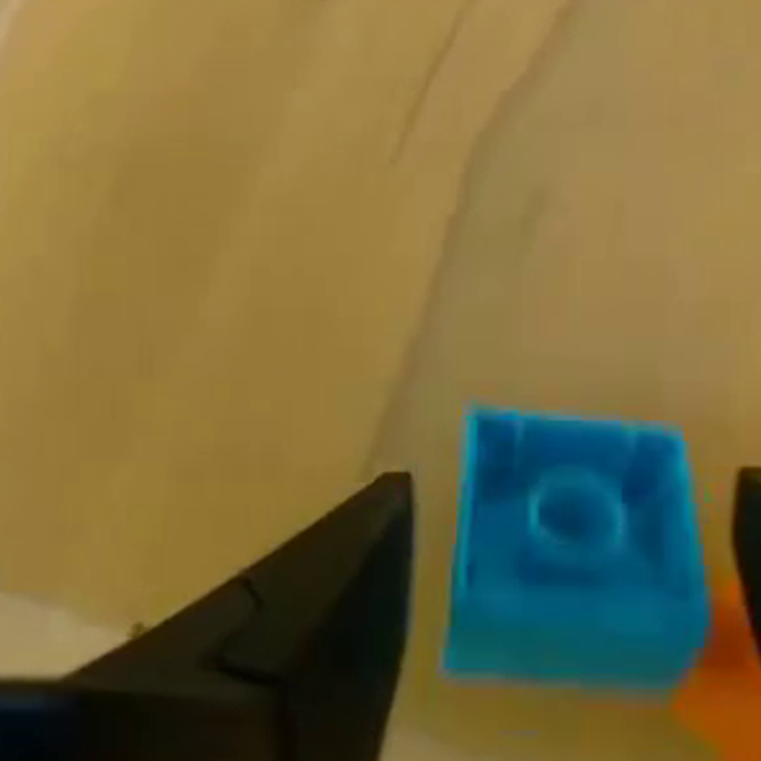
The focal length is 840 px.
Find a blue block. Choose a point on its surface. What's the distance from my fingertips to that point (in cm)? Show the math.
Where the fingertips would meet: pixel (582, 502), depth ≈ 11.0 cm
Blue block: pixel (581, 594), depth ≈ 10.1 cm
Forward = object depth - fingertip depth = 10.1 - 11.0 = -0.9 cm
Right of the fingertips ≈ -0.1 cm
Down from the fingertips ≈ 1.0 cm
Total distance = √(forward² + right² + down²) = √((-0.9)² + (-0.1)² + 1.0²) = 1.3 cm
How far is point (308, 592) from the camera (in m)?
0.07
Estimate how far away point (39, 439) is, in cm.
13.4
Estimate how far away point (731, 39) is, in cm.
14.2
